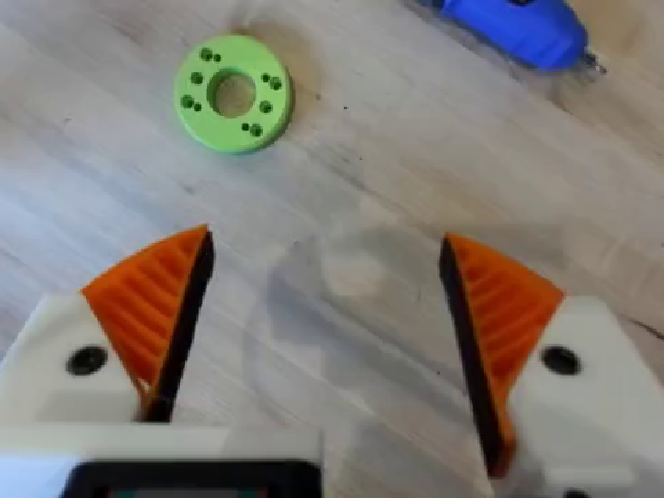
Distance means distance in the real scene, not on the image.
[INFO] distance between the spot at pixel (94, 136) and the spot at pixel (94, 248): 4 in
[INFO] distance between the spot at pixel (56, 273) and the spot at pixel (419, 33): 14 in
[INFO] distance between the spot at pixel (241, 216) and the spot at pixel (381, 100): 6 in
[INFO] the spot at pixel (94, 136) depth (from camera): 16 in
[INFO] the spot at pixel (241, 216) depth value: 16 in
